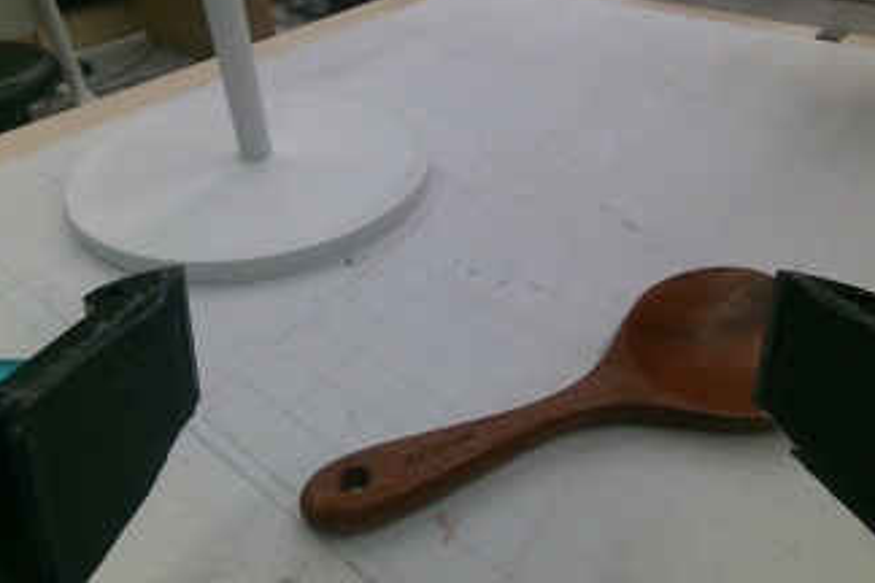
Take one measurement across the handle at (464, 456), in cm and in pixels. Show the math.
Real span ≈ 11.0 cm
Endpoints: (304, 510), (617, 406)
Span in the image = √((617 - 304)² + (510 - 406)²) = 330 px
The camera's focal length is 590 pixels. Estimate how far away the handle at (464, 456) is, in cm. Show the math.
Distance = focal length × real span / span in the image = 590 × 11.0 / 330 = 19.7 cm
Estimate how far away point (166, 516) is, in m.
0.19
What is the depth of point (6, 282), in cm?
27.8
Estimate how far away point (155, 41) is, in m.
2.24
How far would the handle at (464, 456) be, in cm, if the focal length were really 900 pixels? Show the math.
Distance = focal length × real span / span in the image = 900 × 11.0 / 330 = 30.0 cm
